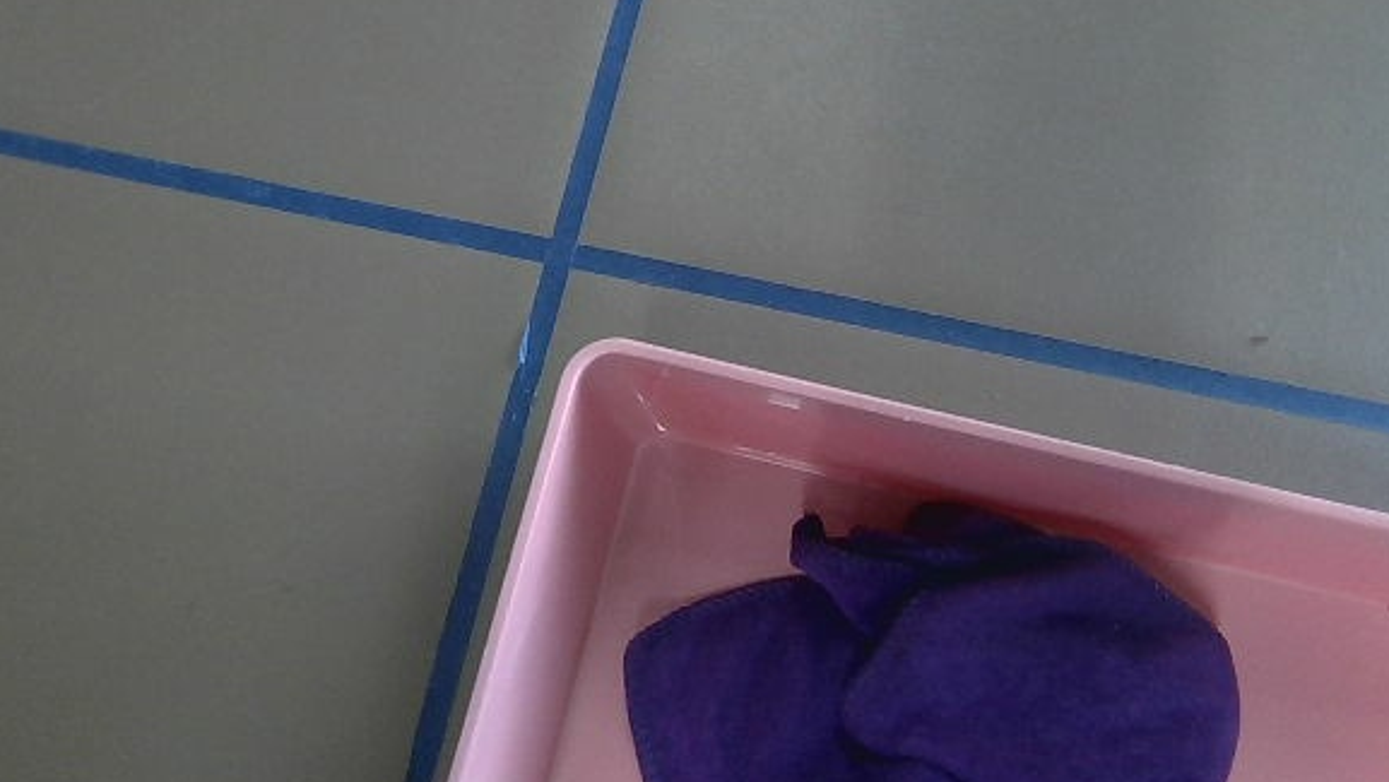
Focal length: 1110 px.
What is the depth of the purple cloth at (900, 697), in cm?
34.9
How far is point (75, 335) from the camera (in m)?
0.42
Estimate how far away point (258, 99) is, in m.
0.44
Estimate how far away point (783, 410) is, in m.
0.33
